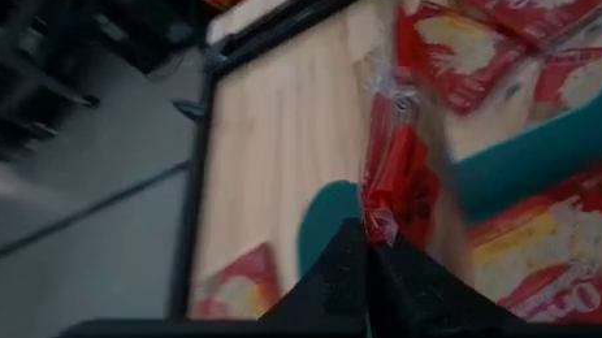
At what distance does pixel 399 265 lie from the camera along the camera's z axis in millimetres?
77

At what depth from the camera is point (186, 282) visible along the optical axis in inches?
20.26

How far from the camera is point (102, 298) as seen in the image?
87.24 inches

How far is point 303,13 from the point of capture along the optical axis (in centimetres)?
63.6

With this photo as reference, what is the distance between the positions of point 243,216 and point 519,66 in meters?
0.345

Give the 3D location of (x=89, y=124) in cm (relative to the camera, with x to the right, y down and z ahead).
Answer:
(-168.2, -35.7, 347.3)

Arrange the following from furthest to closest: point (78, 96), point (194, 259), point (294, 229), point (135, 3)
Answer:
point (78, 96) → point (135, 3) → point (194, 259) → point (294, 229)

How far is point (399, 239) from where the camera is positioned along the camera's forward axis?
90 mm

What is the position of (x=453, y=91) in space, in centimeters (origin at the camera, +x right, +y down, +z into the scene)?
(15.1, -7.7, 40.7)

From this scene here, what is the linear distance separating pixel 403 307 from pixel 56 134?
170.07 inches

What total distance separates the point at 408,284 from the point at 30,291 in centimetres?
320.9

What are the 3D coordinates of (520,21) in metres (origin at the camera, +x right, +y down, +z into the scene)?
(0.217, -0.145, 0.398)

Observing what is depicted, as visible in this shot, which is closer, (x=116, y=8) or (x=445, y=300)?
(x=445, y=300)

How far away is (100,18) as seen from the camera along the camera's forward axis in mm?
2914

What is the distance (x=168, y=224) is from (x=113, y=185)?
0.773 metres

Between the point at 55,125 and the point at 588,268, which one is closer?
the point at 588,268

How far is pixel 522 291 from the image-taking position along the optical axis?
0.844 feet

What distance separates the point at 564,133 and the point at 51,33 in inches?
164.82

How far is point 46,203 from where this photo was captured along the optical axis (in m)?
3.229

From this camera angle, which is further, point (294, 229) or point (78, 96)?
point (78, 96)

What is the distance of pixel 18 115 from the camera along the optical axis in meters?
3.700

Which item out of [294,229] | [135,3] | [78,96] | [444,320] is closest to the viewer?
[444,320]

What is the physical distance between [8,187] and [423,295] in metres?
4.597
